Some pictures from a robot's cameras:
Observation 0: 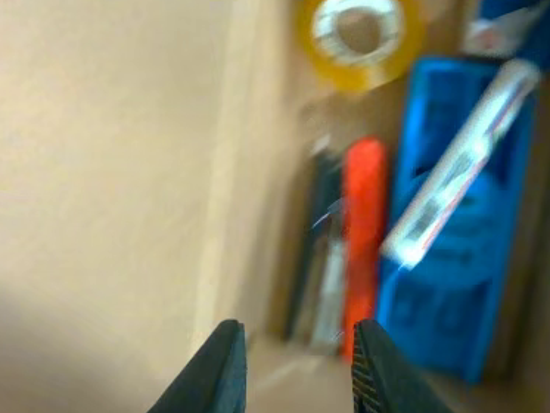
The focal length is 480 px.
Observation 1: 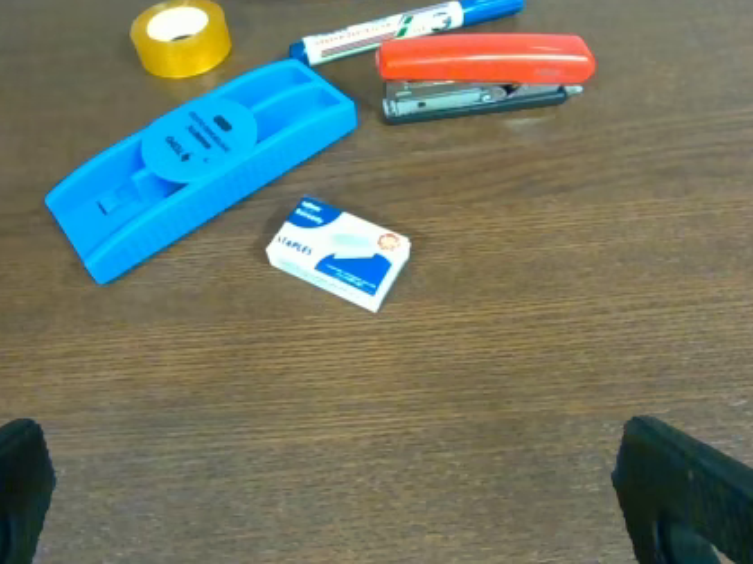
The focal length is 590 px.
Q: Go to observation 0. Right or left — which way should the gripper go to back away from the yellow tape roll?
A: left
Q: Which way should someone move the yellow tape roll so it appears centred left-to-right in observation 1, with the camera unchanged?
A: right
